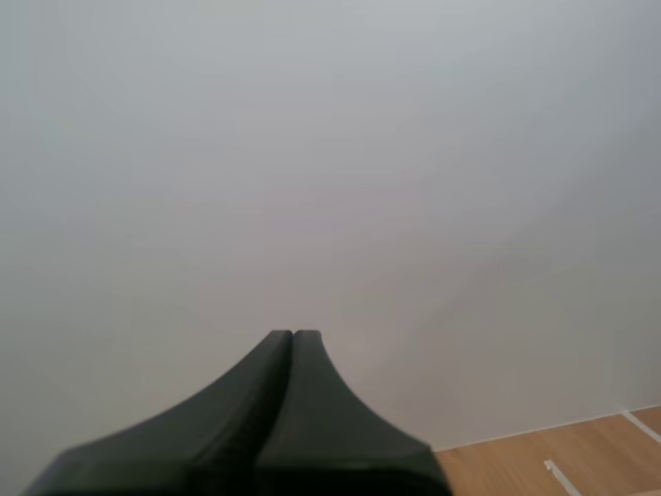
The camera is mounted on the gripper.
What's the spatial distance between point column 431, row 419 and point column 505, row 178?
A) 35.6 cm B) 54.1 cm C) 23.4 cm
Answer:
A)
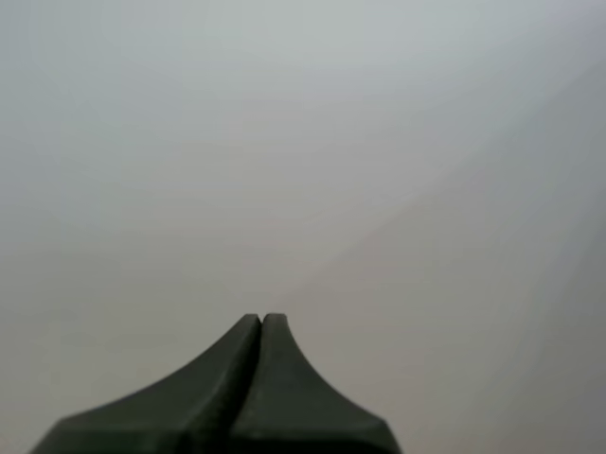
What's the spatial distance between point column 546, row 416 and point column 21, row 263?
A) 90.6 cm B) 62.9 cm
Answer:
B)
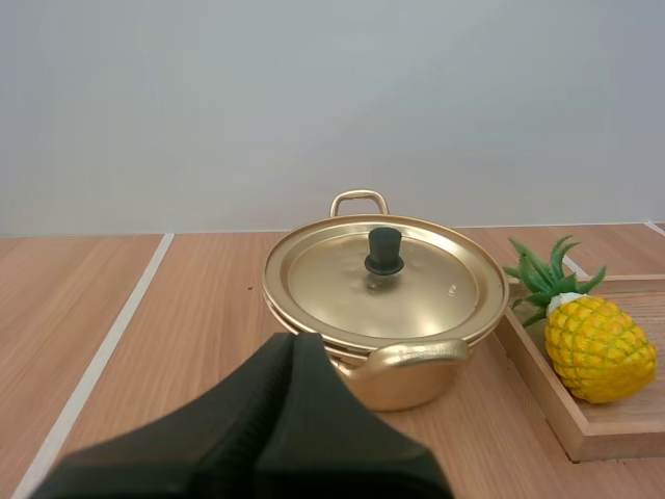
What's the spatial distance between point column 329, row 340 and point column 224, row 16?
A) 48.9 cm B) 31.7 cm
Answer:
B)
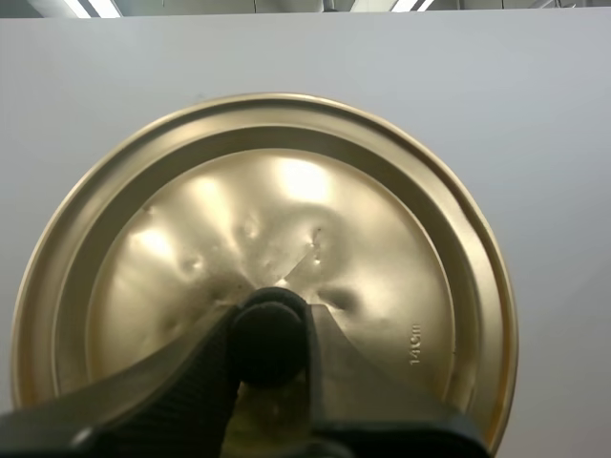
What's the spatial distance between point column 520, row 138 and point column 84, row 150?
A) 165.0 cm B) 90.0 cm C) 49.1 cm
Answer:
C)
